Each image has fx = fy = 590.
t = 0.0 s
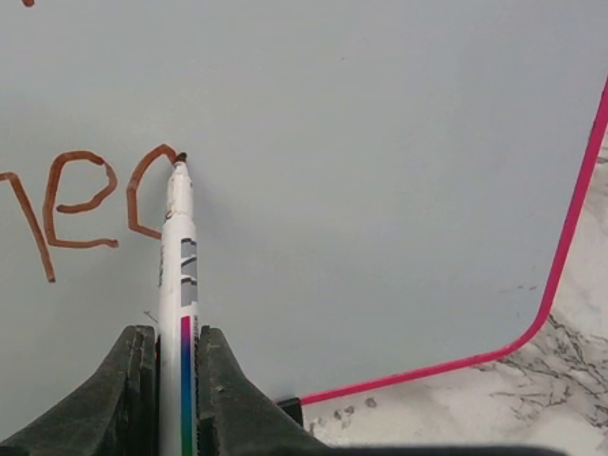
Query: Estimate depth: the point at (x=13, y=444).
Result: Approximately 6.9 cm.
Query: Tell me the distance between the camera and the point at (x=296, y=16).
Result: About 18.4 cm.
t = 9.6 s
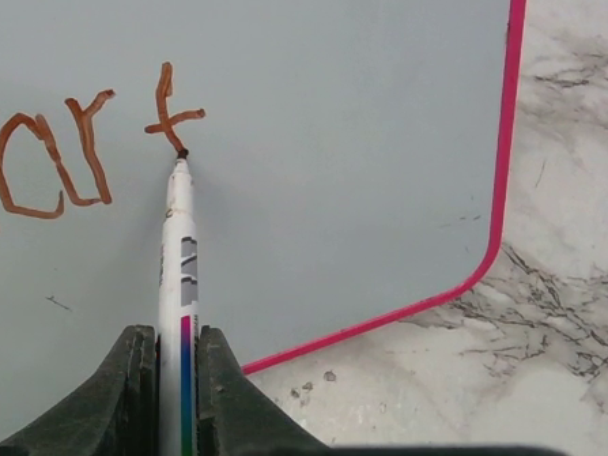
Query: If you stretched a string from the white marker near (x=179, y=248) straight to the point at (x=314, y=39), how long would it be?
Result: Looks like 7.9 cm.
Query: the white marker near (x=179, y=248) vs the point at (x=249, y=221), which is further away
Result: The farther one is the point at (x=249, y=221).
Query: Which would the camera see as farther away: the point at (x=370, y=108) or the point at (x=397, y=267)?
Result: The point at (x=397, y=267) lies farther out.
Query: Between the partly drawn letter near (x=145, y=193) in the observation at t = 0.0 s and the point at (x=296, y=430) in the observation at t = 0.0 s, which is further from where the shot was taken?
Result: The partly drawn letter near (x=145, y=193) in the observation at t = 0.0 s is more distant.
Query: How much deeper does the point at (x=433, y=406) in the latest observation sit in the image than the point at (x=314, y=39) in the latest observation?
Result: About 10.4 cm.
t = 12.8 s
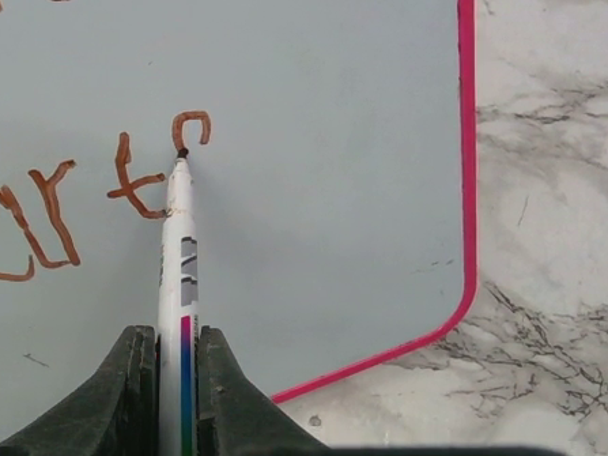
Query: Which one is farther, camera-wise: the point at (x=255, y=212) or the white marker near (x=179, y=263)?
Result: My answer is the point at (x=255, y=212).
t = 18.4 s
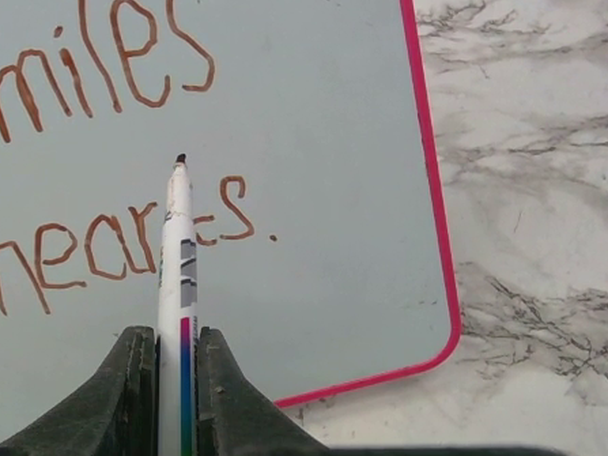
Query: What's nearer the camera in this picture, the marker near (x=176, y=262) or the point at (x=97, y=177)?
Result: The nearer one is the marker near (x=176, y=262).
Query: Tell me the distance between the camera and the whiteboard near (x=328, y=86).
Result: 28.5 cm or so.
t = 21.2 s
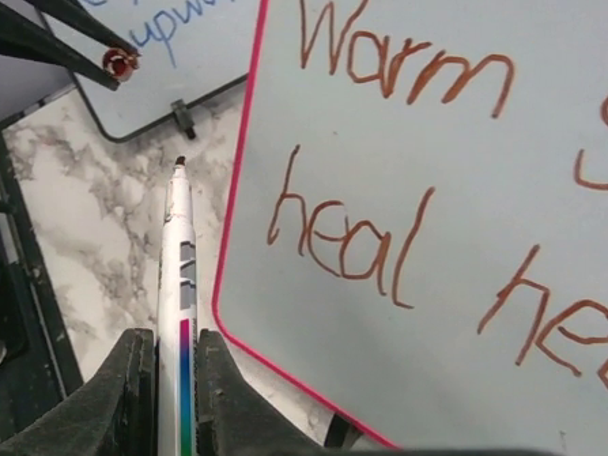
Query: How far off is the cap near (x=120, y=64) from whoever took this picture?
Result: I'd say 24.8 cm.
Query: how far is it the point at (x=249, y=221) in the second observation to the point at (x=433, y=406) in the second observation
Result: 14.4 cm or so.
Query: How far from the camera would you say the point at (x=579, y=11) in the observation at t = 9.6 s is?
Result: Maybe 39.4 cm.
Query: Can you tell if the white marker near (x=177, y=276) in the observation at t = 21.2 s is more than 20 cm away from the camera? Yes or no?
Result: No.
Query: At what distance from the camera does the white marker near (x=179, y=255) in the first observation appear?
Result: 15.4 cm, roughly.
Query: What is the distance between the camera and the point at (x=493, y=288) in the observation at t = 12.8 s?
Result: It's roughly 32.6 cm from the lens.
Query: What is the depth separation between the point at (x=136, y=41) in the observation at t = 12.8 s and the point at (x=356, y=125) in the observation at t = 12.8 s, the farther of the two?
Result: Close to 4.0 cm.
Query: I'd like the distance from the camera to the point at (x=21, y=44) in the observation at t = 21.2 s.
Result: It's about 22.4 cm away.
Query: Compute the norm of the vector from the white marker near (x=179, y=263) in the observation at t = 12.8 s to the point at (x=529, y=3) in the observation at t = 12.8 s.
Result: Estimated: 34.0 cm.
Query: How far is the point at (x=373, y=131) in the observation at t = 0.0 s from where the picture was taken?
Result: I'd say 21.1 cm.
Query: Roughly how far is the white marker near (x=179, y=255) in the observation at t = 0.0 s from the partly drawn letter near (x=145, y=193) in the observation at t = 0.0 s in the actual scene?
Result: ~5.1 cm
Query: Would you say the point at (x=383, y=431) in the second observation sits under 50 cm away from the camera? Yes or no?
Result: Yes.
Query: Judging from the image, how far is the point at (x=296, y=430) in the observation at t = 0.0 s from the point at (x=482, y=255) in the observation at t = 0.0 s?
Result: Looks like 19.0 cm.
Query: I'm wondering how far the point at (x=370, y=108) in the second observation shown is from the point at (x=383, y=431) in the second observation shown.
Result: Around 15.7 cm, point to point.
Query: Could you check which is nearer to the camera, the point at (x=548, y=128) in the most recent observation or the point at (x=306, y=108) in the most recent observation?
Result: The point at (x=548, y=128) in the most recent observation is nearer.
